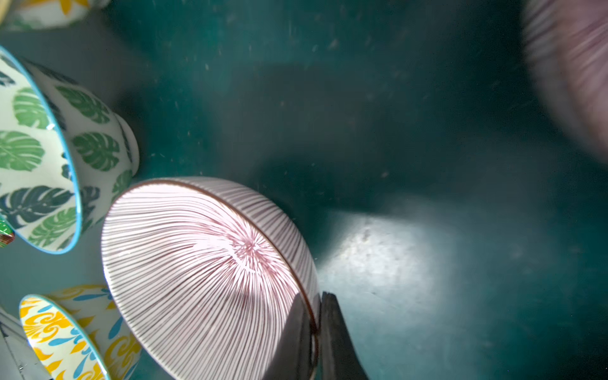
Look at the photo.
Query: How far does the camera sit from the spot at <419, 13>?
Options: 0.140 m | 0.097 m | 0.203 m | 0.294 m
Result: 0.097 m
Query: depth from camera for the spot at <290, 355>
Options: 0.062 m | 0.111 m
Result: 0.062 m
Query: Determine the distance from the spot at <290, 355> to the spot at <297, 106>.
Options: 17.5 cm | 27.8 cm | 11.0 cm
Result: 11.0 cm
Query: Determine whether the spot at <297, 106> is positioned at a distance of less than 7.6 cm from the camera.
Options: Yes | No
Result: No
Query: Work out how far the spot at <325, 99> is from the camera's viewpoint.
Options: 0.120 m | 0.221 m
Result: 0.120 m
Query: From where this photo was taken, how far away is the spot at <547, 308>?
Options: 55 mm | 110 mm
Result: 110 mm
